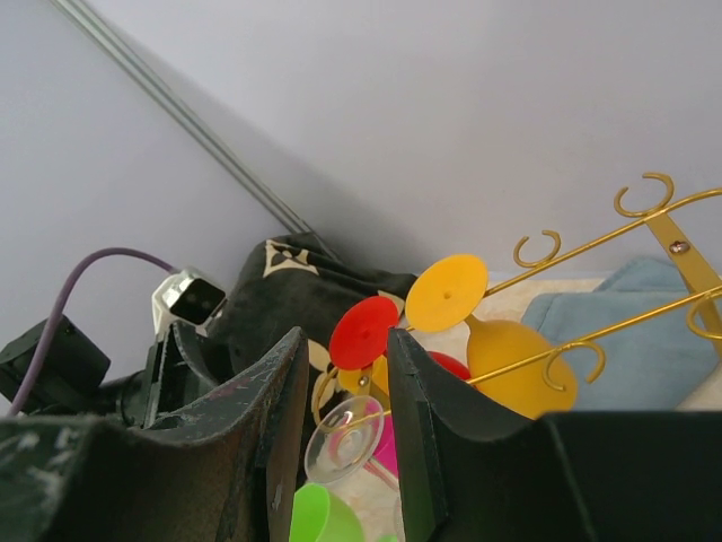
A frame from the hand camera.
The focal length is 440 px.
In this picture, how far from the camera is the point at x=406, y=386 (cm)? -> 9.6 cm
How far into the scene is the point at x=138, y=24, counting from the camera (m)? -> 0.789 m
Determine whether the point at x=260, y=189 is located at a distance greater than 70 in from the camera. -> no
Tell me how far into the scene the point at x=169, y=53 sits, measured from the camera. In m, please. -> 0.812 m
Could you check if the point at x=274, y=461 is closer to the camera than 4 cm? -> no
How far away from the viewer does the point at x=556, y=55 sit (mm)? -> 472 mm
